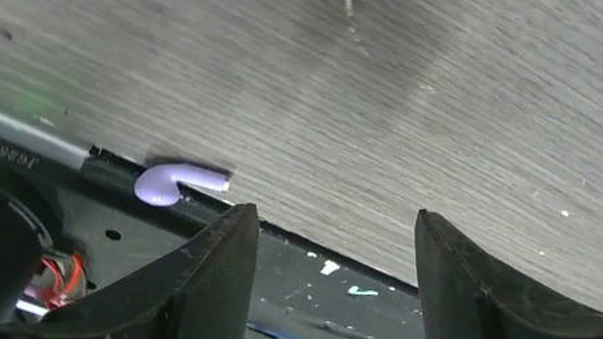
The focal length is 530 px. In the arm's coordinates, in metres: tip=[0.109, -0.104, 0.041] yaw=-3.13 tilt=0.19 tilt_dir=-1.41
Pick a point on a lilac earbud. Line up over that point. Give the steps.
Lilac earbud: pixel (157, 189)
Where the gripper would land: (338, 141)
Error right in the picture ≈ -0.063 m
Error up in the picture ≈ -0.019 m
Picture right, in the arm's axes = (cos(yaw), sin(yaw)) = (cos(-3.13), sin(-3.13)) = (-1.000, -0.012)
Picture up, in the arm's axes = (-sin(yaw), cos(yaw)) = (0.012, -1.000)
Move = error right * picture right + error up * picture up = -0.063 * (-1.000, -0.012) + (-0.019) * (0.012, -1.000) = (0.063, 0.020) m
Target = tip + move = (0.109, -0.104) + (0.063, 0.020) = (0.172, -0.084) m
Distance to move = sqrt(0.063^2 + 0.020^2) = 0.066 m
Lined up to begin with (within 0.02 m)? 0.066 >= 0.02, so no
